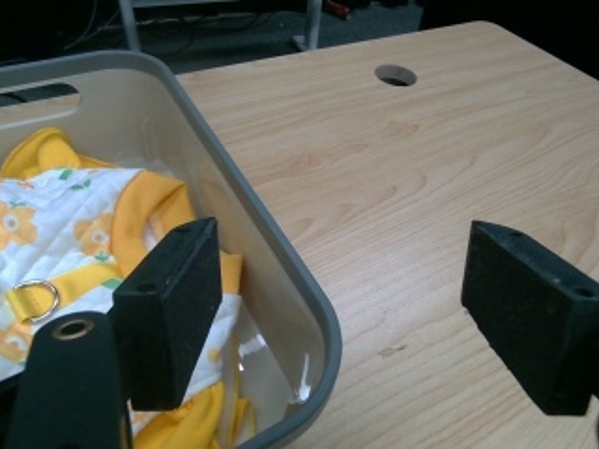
point-to-point distance the yellow quilted garment at pixel (x=8, y=253)–pixel (x=163, y=313) (cm) = 19.8
Euclidean distance pixel (x=326, y=43) to the grey bin at pixel (x=281, y=272) (cm) = 197.9
range pixel (x=272, y=367) to pixel (x=131, y=186) (cm) = 14.4
